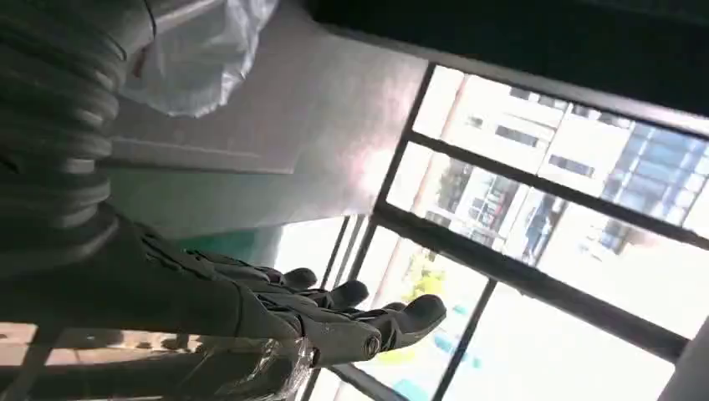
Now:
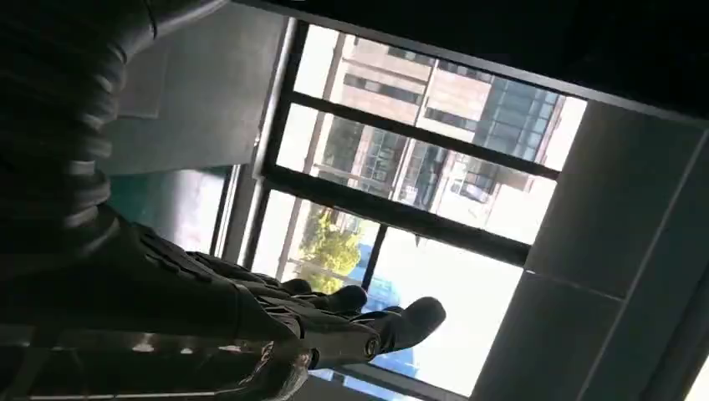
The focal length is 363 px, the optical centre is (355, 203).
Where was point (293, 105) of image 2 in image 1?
[409, 144]
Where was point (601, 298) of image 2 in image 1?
out of view
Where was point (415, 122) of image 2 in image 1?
[537, 169]
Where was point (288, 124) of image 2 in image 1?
[402, 162]
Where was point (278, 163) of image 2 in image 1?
[388, 200]
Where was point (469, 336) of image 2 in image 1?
out of view
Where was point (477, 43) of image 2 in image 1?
out of view
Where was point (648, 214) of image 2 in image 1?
out of view
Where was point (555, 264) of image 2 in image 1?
out of view
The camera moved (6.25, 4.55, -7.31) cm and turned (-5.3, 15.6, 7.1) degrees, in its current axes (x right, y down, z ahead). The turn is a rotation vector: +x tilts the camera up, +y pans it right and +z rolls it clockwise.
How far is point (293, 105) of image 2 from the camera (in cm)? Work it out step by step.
Same point in image 1: (409, 144)
Lens distortion: small
With the camera's turn undone = (409, 144) rotated by (5.3, -15.6, -7.1) degrees = (300, 109)
Disparity in x = 300 - 293 = 7 px, too small to triangulate
Depth by eye ≈ 255.5 cm
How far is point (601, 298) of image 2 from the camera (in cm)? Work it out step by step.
Same point in image 1: out of view, so can't triangulate
Depth by eye ≈ 219.4 cm
